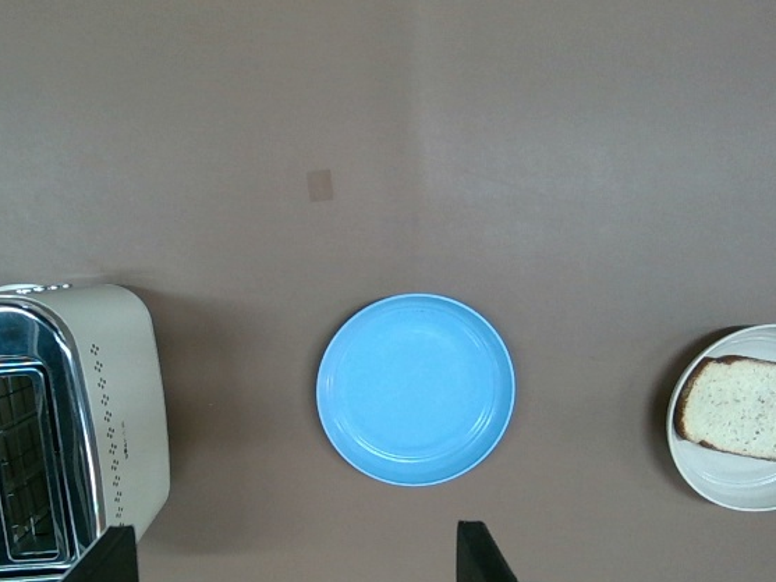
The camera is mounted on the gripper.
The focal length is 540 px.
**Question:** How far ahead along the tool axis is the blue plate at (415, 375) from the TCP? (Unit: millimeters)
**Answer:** 391

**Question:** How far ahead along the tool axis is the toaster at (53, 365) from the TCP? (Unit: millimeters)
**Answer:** 212

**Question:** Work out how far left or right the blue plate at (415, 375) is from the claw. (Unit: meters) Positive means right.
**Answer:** 0.093

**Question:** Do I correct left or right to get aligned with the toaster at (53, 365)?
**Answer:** left

